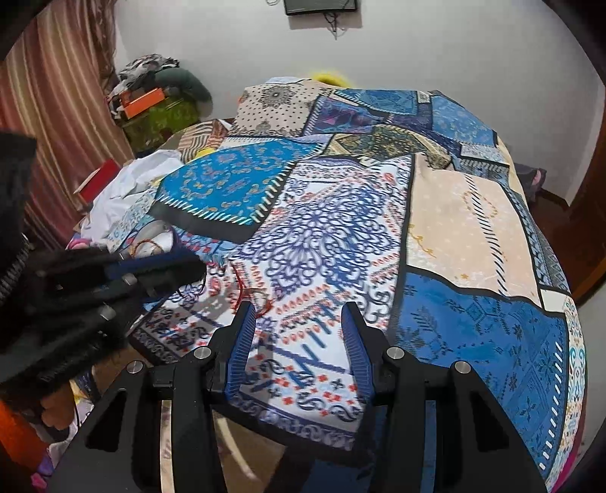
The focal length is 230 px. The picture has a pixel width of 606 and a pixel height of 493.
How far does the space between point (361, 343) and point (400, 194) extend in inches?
7.06

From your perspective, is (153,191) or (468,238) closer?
(468,238)

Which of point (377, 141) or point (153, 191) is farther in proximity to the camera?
point (377, 141)

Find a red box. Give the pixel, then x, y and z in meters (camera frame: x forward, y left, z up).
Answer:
(100, 178), at (0.851, 1.001, 0.376)

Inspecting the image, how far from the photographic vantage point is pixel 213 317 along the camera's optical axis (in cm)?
15.6

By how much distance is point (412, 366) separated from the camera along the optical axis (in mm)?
67

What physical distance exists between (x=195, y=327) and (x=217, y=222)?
0.16 m

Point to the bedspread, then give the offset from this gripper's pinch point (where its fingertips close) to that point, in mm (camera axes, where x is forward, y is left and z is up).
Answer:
(473, 227), offset (72, -193, 62)

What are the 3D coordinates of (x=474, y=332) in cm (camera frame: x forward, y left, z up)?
(11.9, -12.2, -5.5)

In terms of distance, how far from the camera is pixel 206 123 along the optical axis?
95.6cm

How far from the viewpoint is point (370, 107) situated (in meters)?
0.57

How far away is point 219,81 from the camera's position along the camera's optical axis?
128.5 centimetres

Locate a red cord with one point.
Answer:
[251,294]

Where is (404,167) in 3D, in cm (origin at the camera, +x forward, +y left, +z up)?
(23.7, -12.5, 9.7)

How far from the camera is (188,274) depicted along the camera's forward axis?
12.5cm

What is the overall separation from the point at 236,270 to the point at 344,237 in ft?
0.29

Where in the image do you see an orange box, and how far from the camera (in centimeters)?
(144, 101), 102.9 centimeters

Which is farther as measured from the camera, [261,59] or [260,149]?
[261,59]

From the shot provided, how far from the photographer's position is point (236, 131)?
0.58 m

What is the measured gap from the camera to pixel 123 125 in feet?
3.85

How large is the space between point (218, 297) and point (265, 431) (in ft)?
0.35
